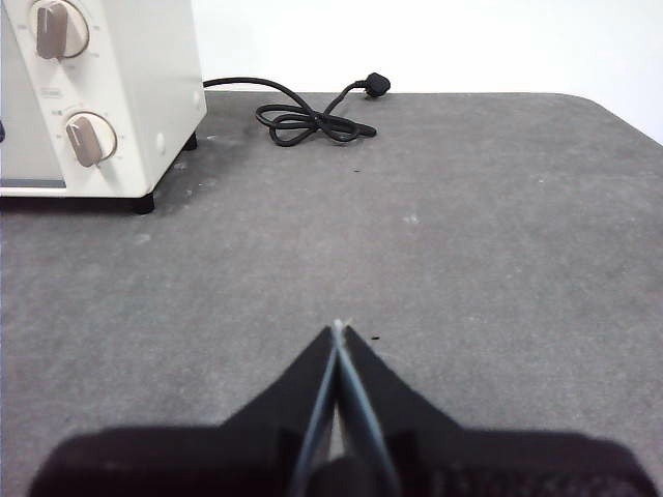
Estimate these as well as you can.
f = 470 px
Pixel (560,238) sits 15.3 inches from the camera.
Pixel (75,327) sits 11.5 inches from the camera.
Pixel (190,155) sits 20.4 inches from the camera.
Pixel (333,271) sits 13.7 inches from the camera.
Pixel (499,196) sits 17.8 inches from the camera.
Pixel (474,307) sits 12.5 inches from the camera.
